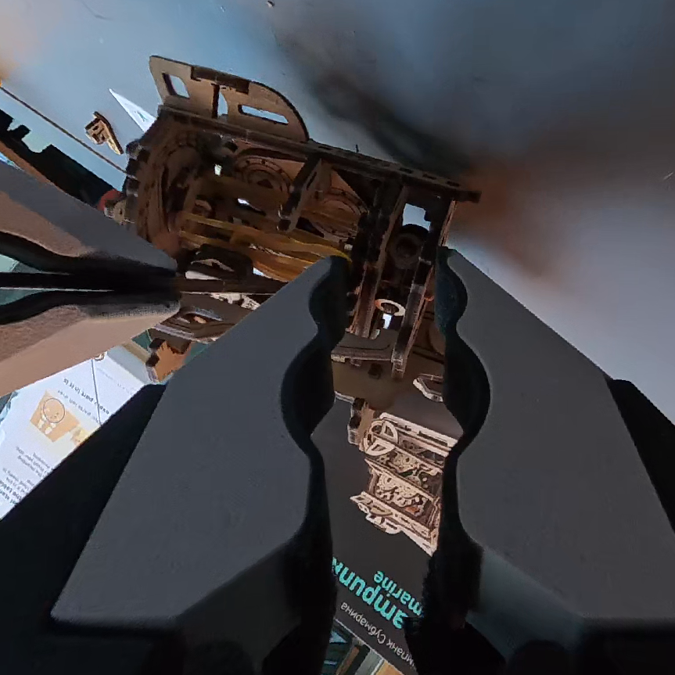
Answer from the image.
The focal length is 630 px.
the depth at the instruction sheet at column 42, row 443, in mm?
592 millimetres
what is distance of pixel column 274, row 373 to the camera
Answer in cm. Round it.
10 centimetres
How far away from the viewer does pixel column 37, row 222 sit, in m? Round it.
0.12 metres
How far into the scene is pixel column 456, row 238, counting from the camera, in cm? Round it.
20 centimetres
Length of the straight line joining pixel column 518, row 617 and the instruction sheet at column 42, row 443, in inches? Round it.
23 inches
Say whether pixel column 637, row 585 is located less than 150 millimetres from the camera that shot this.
Yes
